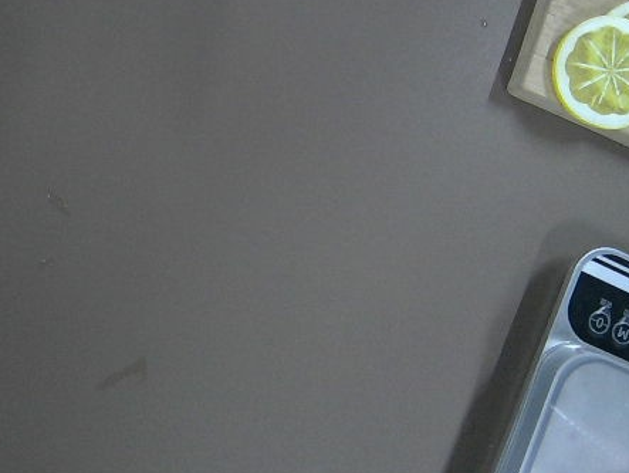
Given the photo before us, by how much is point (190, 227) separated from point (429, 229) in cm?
12.5

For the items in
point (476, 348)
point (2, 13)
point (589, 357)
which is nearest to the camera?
point (2, 13)

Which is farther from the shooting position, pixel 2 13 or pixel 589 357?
pixel 589 357

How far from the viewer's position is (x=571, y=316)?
1.144ft

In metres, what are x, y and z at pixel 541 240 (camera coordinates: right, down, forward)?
(0.123, 0.002, 0.366)

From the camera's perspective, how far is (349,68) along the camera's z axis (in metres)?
0.34

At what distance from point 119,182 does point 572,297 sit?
9.31 inches

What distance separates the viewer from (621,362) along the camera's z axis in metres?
0.34

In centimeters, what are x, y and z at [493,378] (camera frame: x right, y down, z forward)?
(9.5, 7.5, 36.3)

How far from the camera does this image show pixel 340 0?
0.34m

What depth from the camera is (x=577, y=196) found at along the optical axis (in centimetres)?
36.9

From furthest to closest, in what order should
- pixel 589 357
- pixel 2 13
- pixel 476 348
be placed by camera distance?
pixel 476 348 > pixel 589 357 > pixel 2 13

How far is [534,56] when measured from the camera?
343 mm

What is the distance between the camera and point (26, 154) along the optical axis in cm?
30.7

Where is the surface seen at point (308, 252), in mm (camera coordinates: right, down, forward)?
(-3, 8, 339)

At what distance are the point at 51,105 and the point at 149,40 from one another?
5.7 centimetres

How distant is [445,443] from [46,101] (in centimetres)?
26.8

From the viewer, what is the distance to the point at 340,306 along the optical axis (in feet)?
1.13

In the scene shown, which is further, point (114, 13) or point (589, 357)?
point (589, 357)

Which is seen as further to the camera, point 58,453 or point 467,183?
point 467,183

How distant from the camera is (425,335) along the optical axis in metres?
0.35

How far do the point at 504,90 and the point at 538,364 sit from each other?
144mm

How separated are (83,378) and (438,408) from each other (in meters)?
0.18
